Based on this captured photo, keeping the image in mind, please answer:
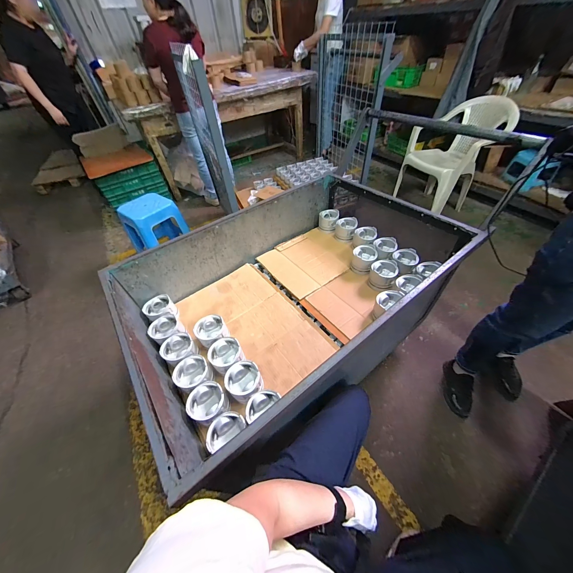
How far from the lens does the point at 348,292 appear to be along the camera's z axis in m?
0.99

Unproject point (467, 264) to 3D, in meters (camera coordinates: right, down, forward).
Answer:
(1.149, -0.140, 1.524)

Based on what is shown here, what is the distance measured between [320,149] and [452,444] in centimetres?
235.0

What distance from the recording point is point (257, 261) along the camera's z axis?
121.1 centimetres

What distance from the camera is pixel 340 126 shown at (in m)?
2.11

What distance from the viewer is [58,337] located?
1454mm

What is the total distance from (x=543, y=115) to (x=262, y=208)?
198.5cm

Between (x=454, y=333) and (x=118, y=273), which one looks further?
(x=454, y=333)

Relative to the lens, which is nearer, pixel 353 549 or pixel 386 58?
pixel 353 549

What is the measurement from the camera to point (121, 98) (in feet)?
6.69

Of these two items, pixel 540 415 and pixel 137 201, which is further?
pixel 137 201

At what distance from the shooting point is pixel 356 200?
6.059 feet

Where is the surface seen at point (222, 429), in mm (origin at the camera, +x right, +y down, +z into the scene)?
(-174, 388, 651)

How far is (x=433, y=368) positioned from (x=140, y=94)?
2.78 m

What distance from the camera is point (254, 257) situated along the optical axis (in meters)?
1.21

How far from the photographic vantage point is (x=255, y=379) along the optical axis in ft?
2.35

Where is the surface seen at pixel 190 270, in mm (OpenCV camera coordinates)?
(-409, -68, 1021)

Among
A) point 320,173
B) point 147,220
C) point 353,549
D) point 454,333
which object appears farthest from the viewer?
point 320,173

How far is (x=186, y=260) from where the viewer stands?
0.98 metres

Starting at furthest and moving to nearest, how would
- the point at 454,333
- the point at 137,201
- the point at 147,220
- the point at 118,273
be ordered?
the point at 137,201
the point at 147,220
the point at 454,333
the point at 118,273

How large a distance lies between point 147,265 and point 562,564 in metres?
1.24

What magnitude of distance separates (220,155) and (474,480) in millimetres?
1838

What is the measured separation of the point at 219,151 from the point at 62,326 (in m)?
1.45
